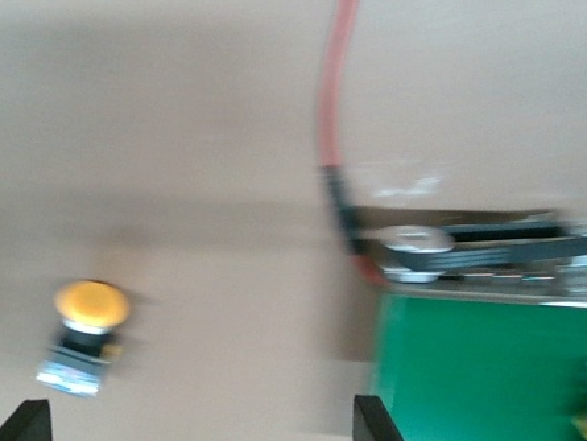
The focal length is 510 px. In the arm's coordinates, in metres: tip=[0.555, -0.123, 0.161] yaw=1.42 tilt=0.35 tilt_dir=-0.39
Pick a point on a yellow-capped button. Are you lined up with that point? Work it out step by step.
Yellow-capped button: pixel (91, 303)
Spot straight below the gripper: (242, 204)
Error right in the picture ≈ -0.097 m
Error up in the picture ≈ -0.060 m
Picture right, in the arm's axes = (cos(yaw), sin(yaw)) = (cos(1.42), sin(1.42)) = (0.150, 0.989)
Picture up, in the arm's axes = (-sin(yaw), cos(yaw)) = (-0.989, 0.150)
Move = error right · picture right + error up · picture up = -0.097 · (0.150, 0.989) + (-0.060) · (-0.989, 0.150) = (0.045, -0.105) m
Goal = tip + move = (0.555, -0.123) + (0.045, -0.105) = (0.600, -0.228) m
Length of the move = √(0.045² + (-0.105)²) = 0.114 m
Lined up (within 0.02 m)? 0.114 ≥ 0.02, so no
